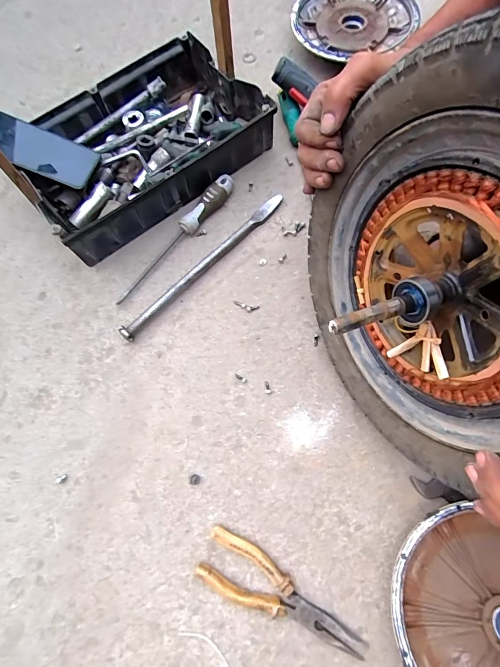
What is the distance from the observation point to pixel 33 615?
39.9cm

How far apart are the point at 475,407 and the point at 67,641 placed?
1.599ft

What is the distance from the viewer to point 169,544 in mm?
420

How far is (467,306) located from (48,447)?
0.501 meters

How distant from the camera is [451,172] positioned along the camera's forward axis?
261mm

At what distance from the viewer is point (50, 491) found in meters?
0.440

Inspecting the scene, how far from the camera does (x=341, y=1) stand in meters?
0.637

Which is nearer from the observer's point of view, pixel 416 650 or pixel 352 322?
pixel 352 322

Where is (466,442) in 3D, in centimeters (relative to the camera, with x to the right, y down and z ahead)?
(18.6, 9.4, 30.4)

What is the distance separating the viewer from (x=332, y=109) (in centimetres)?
31.2

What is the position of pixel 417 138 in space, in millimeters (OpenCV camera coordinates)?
(132, -154, 279)

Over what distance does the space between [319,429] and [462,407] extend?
0.609ft

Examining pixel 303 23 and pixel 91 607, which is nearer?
pixel 91 607

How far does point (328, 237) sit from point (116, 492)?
1.313ft

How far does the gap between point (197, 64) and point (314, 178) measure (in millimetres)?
410

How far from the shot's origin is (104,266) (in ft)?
1.786

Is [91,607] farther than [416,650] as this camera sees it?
Yes

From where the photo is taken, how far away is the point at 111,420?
18.44 inches

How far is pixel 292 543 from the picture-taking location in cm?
41.4

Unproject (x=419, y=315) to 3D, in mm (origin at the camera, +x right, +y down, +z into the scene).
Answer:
(142, -15, 296)

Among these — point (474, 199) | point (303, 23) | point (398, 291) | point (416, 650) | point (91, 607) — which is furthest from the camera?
point (303, 23)

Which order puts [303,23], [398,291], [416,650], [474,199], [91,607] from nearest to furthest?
[474,199]
[398,291]
[416,650]
[91,607]
[303,23]

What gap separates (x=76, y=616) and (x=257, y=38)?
942 mm
